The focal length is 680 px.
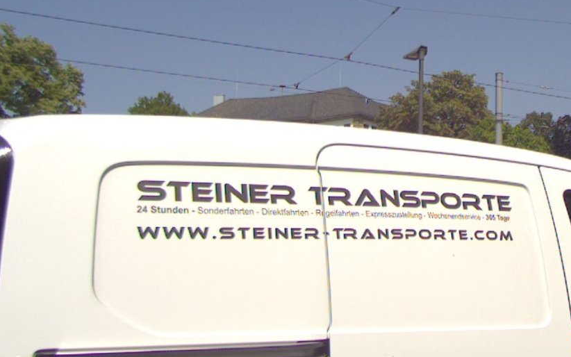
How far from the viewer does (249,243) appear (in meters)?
1.98

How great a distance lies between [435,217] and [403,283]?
0.84 feet

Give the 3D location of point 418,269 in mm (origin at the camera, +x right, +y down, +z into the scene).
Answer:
(421, 277, 2114)

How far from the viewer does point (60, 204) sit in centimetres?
182

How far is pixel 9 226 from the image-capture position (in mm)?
1775

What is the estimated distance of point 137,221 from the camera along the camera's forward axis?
1.82 meters

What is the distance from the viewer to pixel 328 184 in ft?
6.92

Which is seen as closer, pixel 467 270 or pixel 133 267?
pixel 133 267

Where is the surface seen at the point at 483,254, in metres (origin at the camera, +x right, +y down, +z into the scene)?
(0.66, 0.24, 2.21)

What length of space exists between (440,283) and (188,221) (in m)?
0.80

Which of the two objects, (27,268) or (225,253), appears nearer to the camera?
(27,268)

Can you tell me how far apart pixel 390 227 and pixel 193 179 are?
2.07 feet

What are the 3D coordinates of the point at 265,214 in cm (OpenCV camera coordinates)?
(-5, 10, 199)

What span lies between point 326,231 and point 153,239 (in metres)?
0.48

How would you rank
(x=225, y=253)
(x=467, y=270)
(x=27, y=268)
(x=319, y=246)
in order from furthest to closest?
(x=467, y=270) → (x=319, y=246) → (x=225, y=253) → (x=27, y=268)

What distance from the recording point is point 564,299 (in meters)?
2.27

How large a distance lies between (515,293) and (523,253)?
0.14 meters

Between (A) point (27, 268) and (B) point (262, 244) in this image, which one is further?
(B) point (262, 244)

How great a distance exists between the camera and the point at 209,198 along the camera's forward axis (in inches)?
79.6

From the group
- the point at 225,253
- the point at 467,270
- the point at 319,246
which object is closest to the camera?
the point at 225,253

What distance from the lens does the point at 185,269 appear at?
1.80 meters

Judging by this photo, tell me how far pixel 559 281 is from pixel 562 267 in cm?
6

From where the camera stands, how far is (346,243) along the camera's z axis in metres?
2.05
